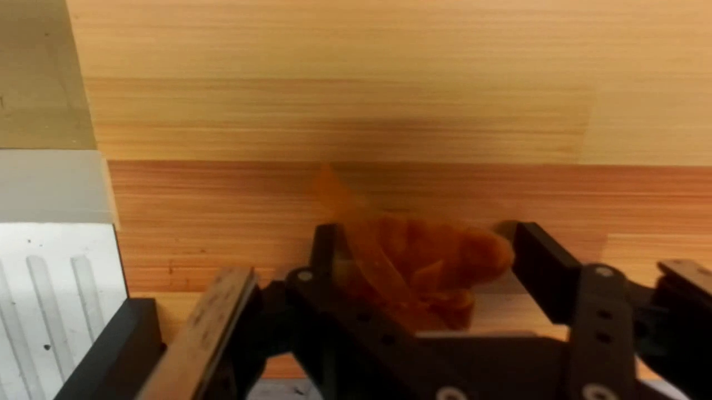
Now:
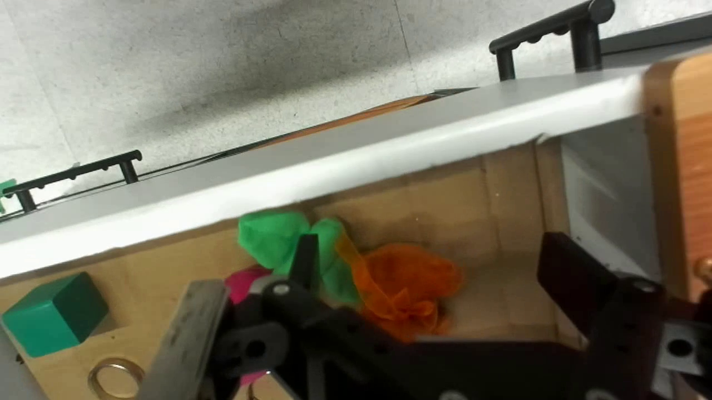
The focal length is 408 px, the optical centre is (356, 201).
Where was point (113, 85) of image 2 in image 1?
out of view
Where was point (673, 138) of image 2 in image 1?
out of view
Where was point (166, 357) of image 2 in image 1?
on the gripper
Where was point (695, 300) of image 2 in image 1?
on the gripper
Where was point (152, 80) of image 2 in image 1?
out of view
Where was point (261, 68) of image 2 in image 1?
out of view
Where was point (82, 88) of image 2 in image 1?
out of view
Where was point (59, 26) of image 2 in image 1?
out of view
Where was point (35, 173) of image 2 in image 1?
out of view
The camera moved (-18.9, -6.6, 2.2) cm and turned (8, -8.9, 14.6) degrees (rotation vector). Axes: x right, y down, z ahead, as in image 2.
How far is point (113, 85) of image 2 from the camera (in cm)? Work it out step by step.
In image 1: out of view, so can't triangulate
Estimated depth ≈ 70.3 cm
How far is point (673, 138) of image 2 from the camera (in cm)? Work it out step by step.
In image 1: out of view, so can't triangulate
Estimated depth ≈ 11.5 cm
